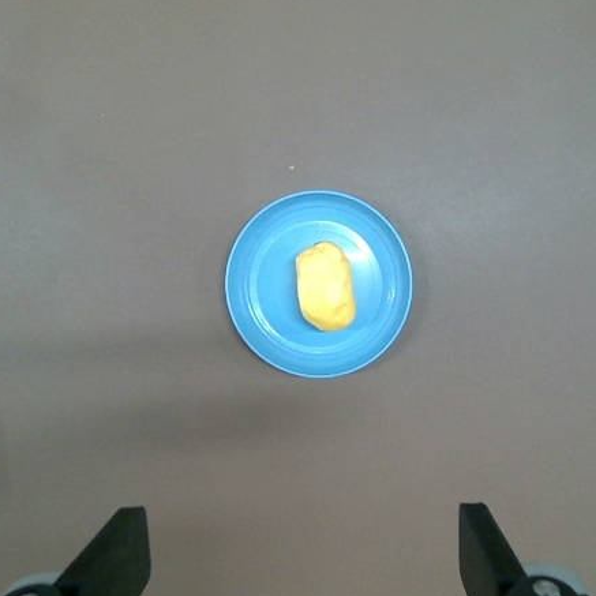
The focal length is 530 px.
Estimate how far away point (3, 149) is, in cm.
56.1
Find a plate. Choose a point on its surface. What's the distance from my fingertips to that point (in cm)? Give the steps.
Where the fingertips would meet: at (304, 513), depth ≈ 16.4 cm
Plate: at (300, 220), depth ≈ 56.1 cm
Forward = object depth - fingertip depth = 56.1 - 16.4 = 39.7 cm
Right of the fingertips ≈ -3.0 cm
Down from the fingertips ≈ -16.7 cm
Total distance = √(forward² + right² + down²) = √(39.7² + (-3.0)² + (-16.7)²) = 43.2 cm
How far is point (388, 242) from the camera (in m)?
0.559
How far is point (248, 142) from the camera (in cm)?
56.2
